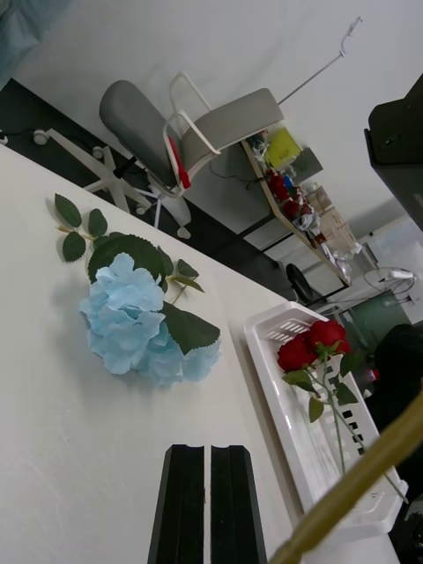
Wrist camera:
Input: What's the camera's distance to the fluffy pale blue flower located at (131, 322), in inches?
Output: 13.4 inches
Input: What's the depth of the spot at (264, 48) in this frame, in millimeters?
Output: 1874 millimeters
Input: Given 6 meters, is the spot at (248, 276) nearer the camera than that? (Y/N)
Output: Y
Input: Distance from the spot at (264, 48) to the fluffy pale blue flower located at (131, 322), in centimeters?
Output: 206.3 centimeters
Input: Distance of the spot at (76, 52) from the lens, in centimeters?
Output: 166.8 centimeters
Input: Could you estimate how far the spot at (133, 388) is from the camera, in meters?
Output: 0.388 meters
